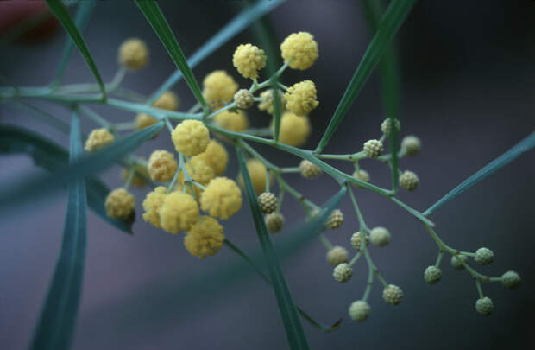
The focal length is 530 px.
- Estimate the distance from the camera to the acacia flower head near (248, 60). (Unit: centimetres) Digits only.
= 8.6
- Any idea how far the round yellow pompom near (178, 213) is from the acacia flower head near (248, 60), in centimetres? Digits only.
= 2.7
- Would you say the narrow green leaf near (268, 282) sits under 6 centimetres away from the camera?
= No
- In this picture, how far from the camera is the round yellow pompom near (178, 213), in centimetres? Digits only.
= 8.2
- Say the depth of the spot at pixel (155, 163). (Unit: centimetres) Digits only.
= 9.0
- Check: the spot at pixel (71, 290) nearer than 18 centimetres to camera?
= Yes
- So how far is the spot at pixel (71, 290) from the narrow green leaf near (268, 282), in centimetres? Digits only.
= 3.1
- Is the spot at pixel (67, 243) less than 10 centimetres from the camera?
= Yes
